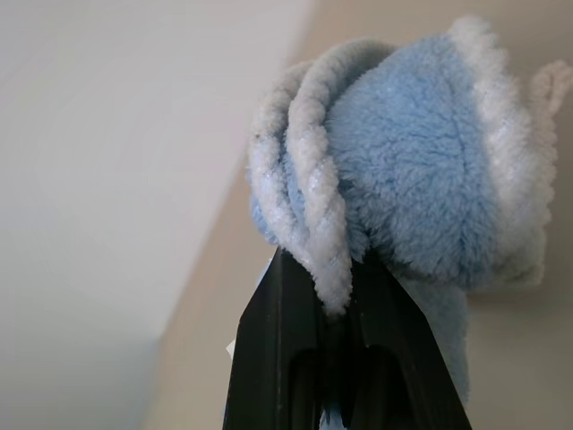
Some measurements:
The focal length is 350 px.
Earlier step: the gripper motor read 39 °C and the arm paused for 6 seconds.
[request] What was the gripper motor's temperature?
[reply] The gripper motor read 39 °C.
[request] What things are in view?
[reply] Fluffy blue cloth with white trim, black gripper, beige surface, pale blurry area
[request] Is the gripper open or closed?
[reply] Closed on something
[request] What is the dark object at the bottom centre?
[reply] The black gripper
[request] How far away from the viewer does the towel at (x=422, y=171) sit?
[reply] 7 centimeters
